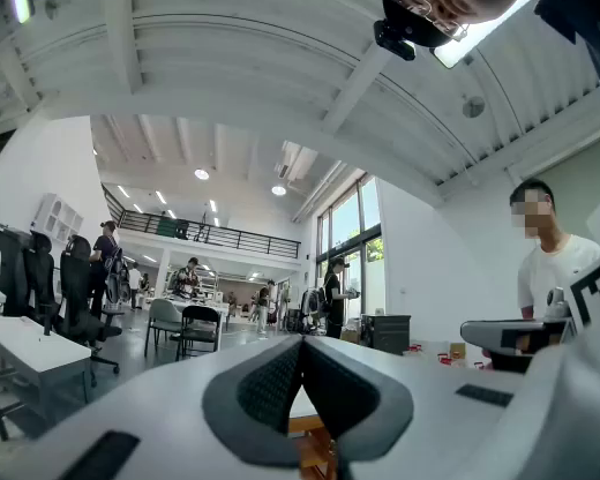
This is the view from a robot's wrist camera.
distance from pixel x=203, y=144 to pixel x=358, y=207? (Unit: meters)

5.291 meters

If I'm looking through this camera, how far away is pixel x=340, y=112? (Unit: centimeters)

124.6 centimeters

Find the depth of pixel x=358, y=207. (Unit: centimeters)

449.7 centimeters

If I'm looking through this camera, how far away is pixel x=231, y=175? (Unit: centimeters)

624.7 centimeters

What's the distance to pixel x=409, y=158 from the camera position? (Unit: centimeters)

177.3 centimeters

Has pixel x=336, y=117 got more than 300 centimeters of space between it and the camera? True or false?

False

